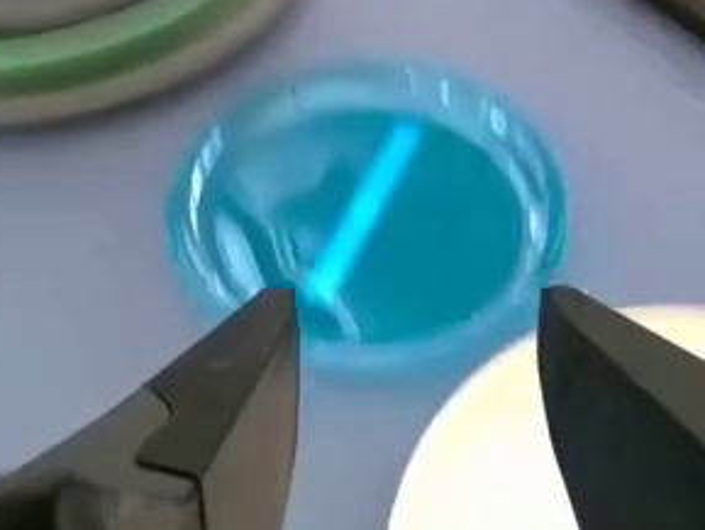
Of the point at (376, 274) and the point at (450, 514), the more distant from the viewpoint is the point at (376, 274).
In this image, the depth of the point at (545, 472) is roughly 242 mm.
The camera sees the point at (323, 318) at a depth of 281 mm.
